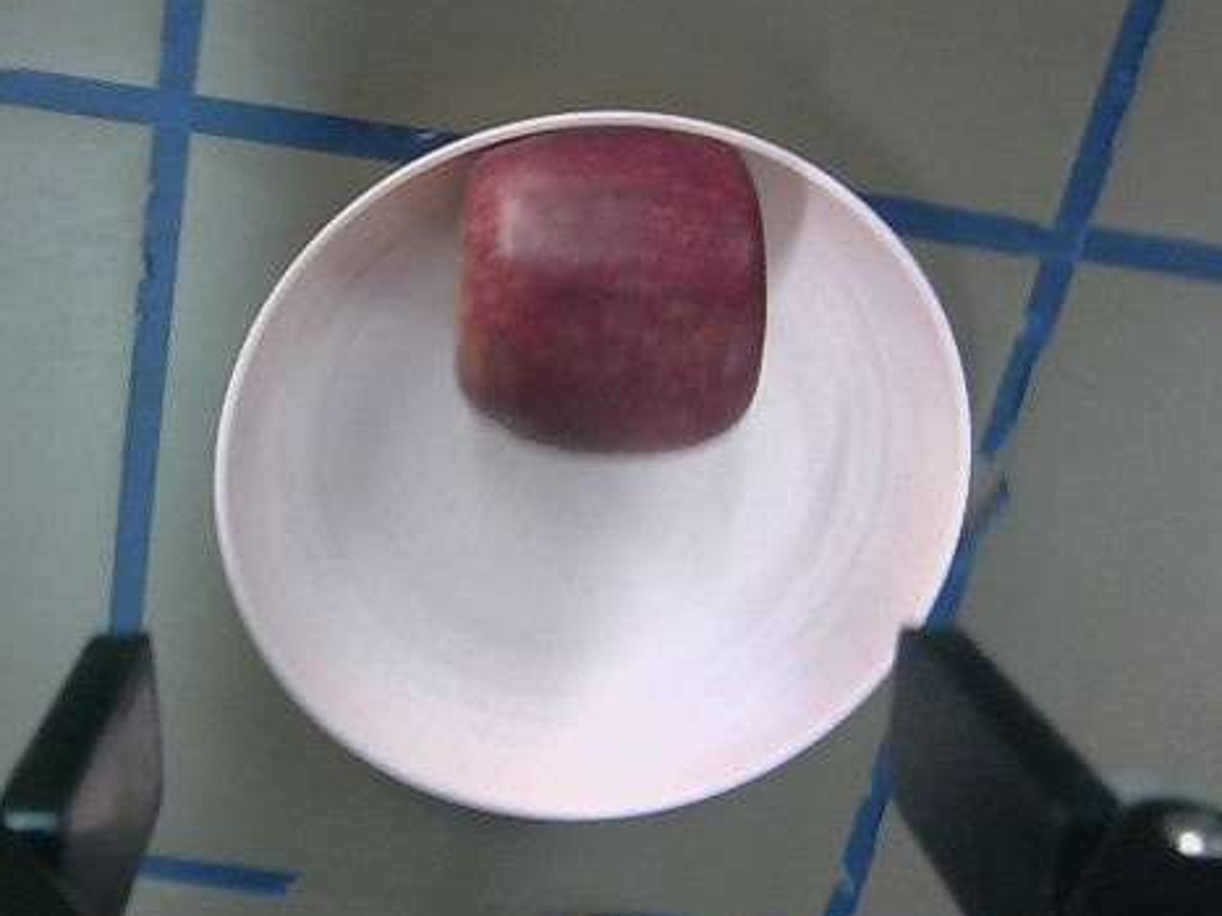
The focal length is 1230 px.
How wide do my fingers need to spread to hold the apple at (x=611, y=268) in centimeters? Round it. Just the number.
6
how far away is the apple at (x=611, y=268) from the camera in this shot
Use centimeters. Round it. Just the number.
25
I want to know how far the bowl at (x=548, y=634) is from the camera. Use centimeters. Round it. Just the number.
36
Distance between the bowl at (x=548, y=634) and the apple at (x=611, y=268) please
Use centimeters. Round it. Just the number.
15
